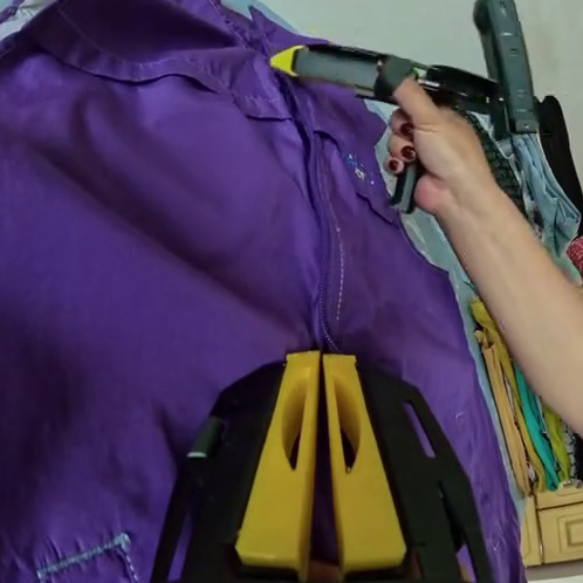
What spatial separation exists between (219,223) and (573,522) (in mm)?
2188

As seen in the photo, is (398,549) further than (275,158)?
No

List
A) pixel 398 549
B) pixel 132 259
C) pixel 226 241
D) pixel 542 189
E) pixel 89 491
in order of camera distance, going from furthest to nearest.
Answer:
pixel 542 189 > pixel 226 241 > pixel 132 259 > pixel 89 491 > pixel 398 549

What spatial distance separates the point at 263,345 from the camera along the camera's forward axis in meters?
0.154

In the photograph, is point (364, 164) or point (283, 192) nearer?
point (283, 192)

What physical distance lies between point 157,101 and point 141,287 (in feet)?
0.481

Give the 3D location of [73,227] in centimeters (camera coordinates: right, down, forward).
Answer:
(-8.4, -2.9, 11.4)

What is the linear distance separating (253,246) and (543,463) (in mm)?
650

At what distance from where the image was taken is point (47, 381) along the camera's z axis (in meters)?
0.085

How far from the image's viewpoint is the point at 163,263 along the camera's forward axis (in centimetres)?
13.6

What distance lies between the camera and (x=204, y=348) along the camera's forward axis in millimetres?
132

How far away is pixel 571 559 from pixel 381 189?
7.301ft

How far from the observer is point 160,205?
15.6 centimetres

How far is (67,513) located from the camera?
0.226ft

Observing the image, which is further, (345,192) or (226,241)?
(345,192)

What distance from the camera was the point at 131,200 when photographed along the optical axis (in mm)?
145

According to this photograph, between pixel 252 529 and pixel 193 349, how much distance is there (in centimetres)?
8.2

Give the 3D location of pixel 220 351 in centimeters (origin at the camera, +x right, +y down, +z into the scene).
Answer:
(-3.0, 2.5, 13.6)

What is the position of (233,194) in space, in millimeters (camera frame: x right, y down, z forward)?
(-34, -57, 193)

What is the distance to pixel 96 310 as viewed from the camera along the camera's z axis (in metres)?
0.108

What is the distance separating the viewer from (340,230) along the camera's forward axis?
256 mm

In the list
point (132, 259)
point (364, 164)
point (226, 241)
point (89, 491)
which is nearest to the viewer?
point (89, 491)

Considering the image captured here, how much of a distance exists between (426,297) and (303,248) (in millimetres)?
252
